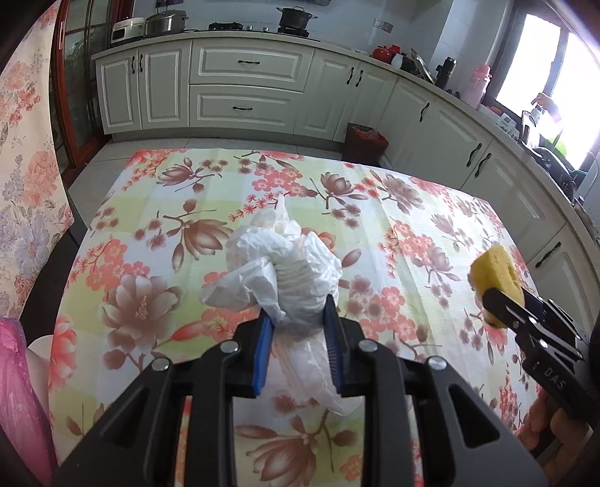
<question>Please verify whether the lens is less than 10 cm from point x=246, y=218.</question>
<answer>Nope.</answer>
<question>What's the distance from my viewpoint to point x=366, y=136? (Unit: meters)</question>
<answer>I'd say 1.310 m.</answer>
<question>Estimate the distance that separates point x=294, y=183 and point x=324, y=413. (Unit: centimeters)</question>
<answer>Best guess: 26.2 cm.</answer>
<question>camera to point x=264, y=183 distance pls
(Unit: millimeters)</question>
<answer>Approximately 285 mm.</answer>
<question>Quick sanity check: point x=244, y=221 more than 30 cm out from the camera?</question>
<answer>Nope.</answer>
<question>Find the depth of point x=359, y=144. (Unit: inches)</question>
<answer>Its depth is about 53.1 in.</answer>
